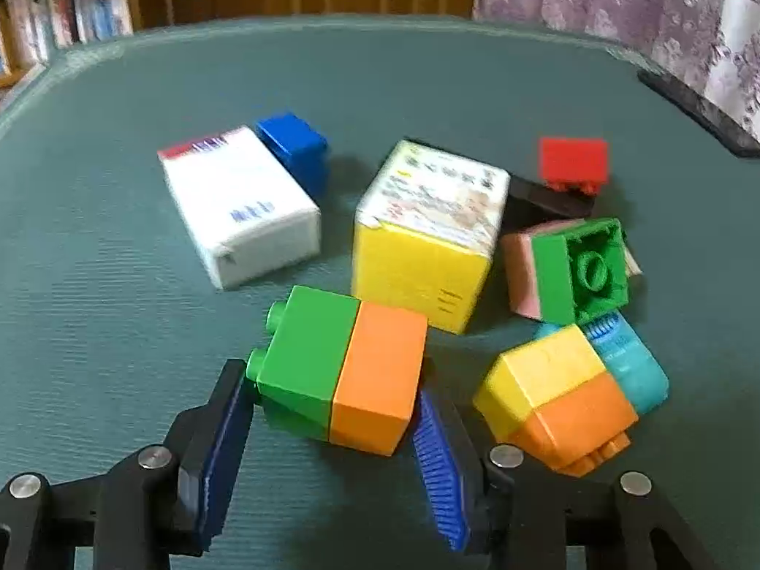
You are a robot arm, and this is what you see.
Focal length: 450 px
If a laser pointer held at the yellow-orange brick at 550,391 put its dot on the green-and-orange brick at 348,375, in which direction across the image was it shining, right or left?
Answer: left
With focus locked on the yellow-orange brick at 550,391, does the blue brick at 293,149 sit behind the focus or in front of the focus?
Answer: behind the focus
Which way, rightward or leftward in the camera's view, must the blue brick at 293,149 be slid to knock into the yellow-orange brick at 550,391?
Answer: rightward
